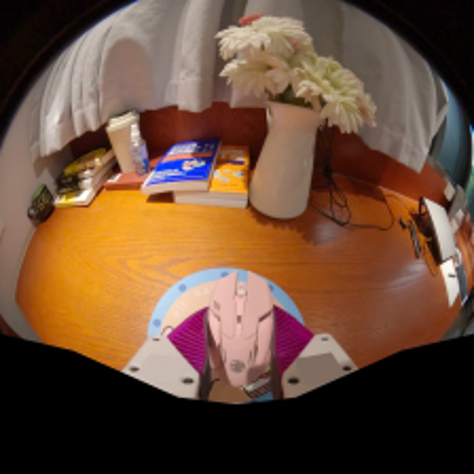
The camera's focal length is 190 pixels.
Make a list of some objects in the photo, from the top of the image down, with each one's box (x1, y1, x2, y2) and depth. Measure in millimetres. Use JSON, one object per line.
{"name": "white vase", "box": [250, 102, 324, 220], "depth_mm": 299}
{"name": "white paper cup", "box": [106, 112, 140, 174], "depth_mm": 295}
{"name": "clear spray bottle", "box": [131, 123, 150, 176], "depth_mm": 357}
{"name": "black cable", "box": [309, 127, 396, 231], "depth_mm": 417}
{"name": "blue book", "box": [142, 138, 220, 195], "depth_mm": 364}
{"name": "orange book", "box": [174, 146, 250, 207], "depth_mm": 383}
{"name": "round blue mat", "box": [148, 269, 305, 402], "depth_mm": 272}

